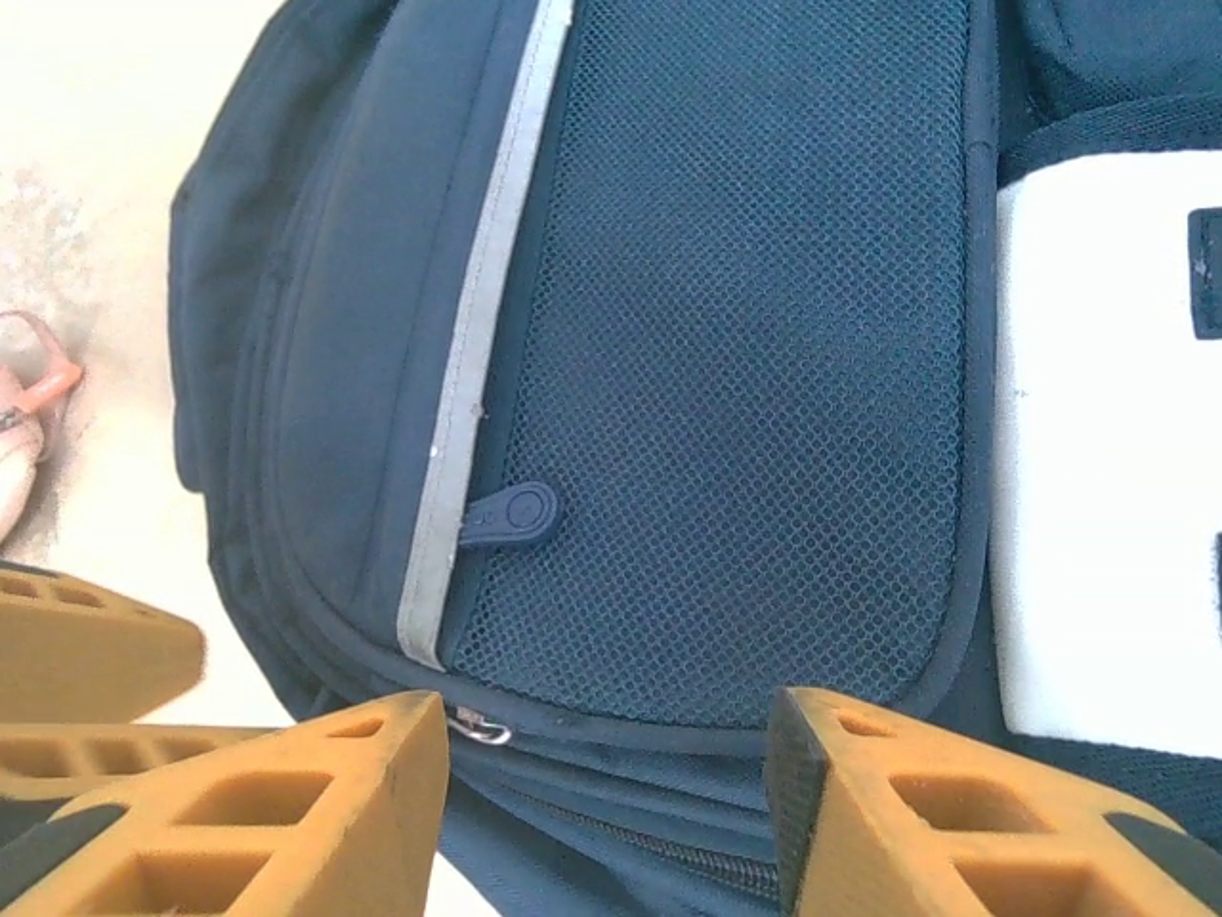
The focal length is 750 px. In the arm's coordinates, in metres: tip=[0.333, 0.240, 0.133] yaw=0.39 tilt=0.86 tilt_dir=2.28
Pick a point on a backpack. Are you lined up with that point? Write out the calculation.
Backpack: pixel (583, 310)
Spot straight below the gripper: (711, 735)
Offset right in the image ≈ -0.024 m
Offset up in the image ≈ 0.091 m
Image right, in the arm's axes = (cos(yaw), sin(yaw)) = (cos(0.39), sin(0.39)) = (0.925, 0.380)
Image up, in the arm's axes = (-sin(yaw), cos(yaw)) = (-0.380, 0.925)
Move = offset right × image right + offset up × image up = -0.024 × (0.925, 0.380) + 0.091 × (-0.380, 0.925) = (-0.057, 0.075) m
Goal = tip + move = (0.333, 0.240) + (-0.057, 0.075) = (0.276, 0.315) m
Length of the move = √((-0.057)² + 0.075²) = 0.094 m
Lined up (within 0.02 m)? 0.094 ≥ 0.02, so no
